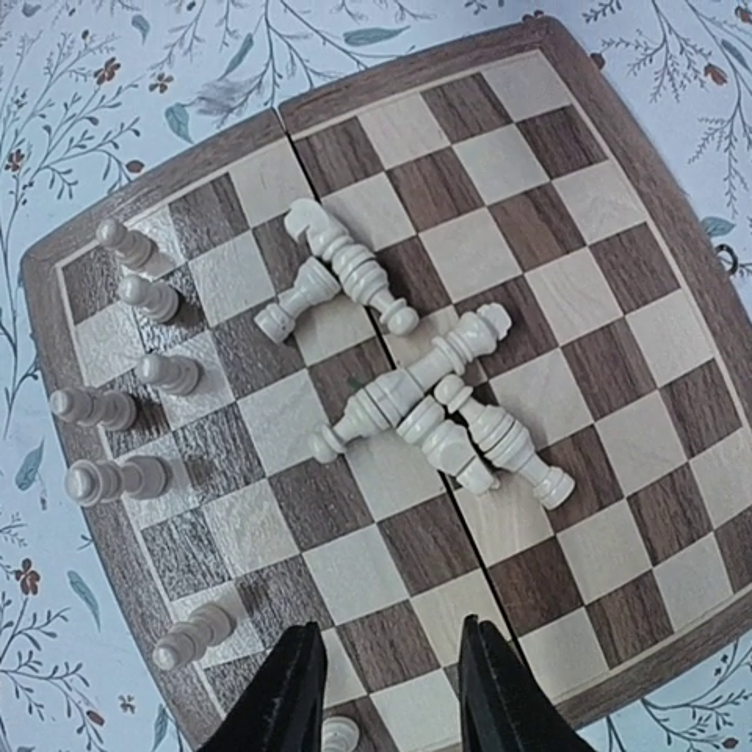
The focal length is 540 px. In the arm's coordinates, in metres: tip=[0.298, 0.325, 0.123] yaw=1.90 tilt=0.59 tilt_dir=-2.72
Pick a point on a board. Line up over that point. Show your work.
Board: pixel (484, 157)
Going straight down, the gripper lands at: (404, 556)
Error right in the picture: about 0.037 m
Error up in the picture: about 0.152 m
Picture right, in the arm's axes = (cos(yaw), sin(yaw)) = (cos(1.90), sin(1.90)) = (-0.323, 0.946)
Picture up, in the arm's axes = (-sin(yaw), cos(yaw)) = (-0.946, -0.323)
Move = error right * picture right + error up * picture up = 0.037 * (-0.323, 0.946) + 0.152 * (-0.946, -0.323) = (-0.156, -0.014) m
Target = tip + move = (0.298, 0.325) + (-0.156, -0.014) = (0.142, 0.311) m
Length of the move = sqrt((-0.156)^2 + (-0.014)^2) = 0.157 m
Lined up before the move (within 0.02 m)? 0.157 >= 0.02, so no
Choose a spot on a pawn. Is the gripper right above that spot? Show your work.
Pawn: pixel (176, 375)
Going straight down, the gripper lands at: (404, 556)
Error right in the picture: about -0.081 m
Error up in the picture: about 0.067 m
Picture right, in the arm's axes = (cos(yaw), sin(yaw)) = (cos(1.90), sin(1.90)) = (-0.323, 0.946)
Picture up, in the arm's axes = (-sin(yaw), cos(yaw)) = (-0.946, -0.323)
Move = error right * picture right + error up * picture up = -0.081 * (-0.323, 0.946) + 0.067 * (-0.946, -0.323) = (-0.037, -0.098) m
Target = tip + move = (0.298, 0.325) + (-0.037, -0.098) = (0.261, 0.227) m
Length of the move = sqrt((-0.037)^2 + (-0.098)^2) = 0.105 m
Lined up (within 0.02 m)? 0.105 >= 0.02, so no
